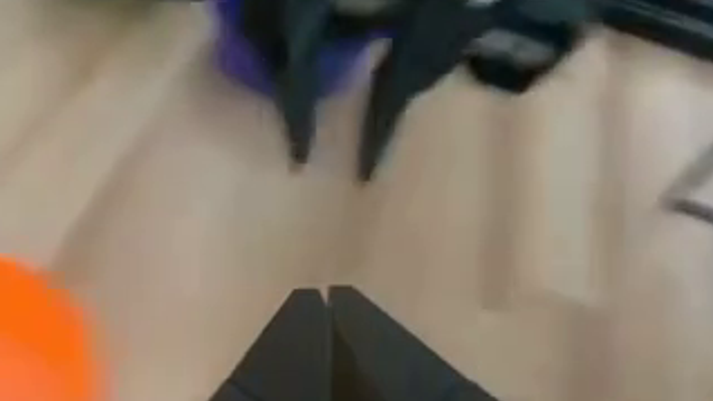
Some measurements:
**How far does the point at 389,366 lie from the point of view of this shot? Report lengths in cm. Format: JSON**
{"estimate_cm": 8.0}

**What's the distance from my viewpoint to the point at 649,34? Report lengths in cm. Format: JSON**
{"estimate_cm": 62.2}

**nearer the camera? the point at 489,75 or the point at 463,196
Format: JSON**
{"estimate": "point at 489,75"}

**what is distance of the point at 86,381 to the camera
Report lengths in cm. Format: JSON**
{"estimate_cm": 27.0}

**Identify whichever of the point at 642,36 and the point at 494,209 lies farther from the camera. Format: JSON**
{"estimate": "point at 642,36"}

